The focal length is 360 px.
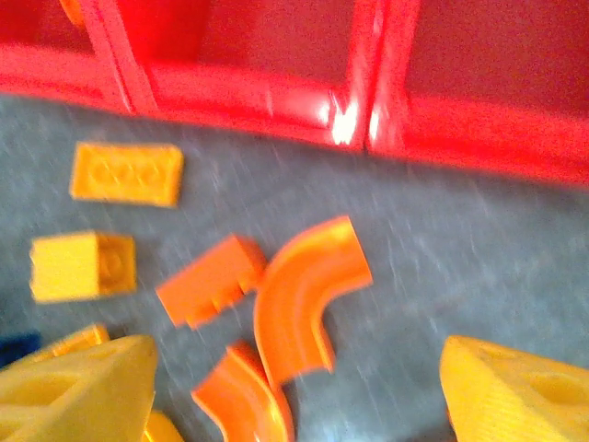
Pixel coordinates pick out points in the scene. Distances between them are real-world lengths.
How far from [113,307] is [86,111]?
0.125m

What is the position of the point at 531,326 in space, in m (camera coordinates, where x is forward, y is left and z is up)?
(0.168, -0.110, -0.051)

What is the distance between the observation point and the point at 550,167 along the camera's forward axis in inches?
5.62

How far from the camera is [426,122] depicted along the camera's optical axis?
14.7 centimetres

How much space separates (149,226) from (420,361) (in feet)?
0.544

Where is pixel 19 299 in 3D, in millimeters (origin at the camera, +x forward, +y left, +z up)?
(223, 174, -51)

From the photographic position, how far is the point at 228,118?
174 mm

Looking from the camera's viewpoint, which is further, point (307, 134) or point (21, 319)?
point (21, 319)

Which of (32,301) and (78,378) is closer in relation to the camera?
(78,378)

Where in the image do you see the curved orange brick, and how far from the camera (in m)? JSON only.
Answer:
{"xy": [299, 304], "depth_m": 0.174}

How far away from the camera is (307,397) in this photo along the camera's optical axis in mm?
184

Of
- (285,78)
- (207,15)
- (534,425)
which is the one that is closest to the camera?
(534,425)

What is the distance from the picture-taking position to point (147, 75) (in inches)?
6.67

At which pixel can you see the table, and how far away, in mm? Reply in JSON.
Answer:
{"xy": [460, 258], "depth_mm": 178}

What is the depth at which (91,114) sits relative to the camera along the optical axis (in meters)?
0.229

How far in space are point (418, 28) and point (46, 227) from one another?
0.251 meters

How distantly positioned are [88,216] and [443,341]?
214 mm

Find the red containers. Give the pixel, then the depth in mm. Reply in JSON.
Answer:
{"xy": [276, 97], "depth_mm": 162}

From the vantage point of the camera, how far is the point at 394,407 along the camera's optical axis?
0.176 m

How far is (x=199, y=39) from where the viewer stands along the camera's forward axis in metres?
0.211
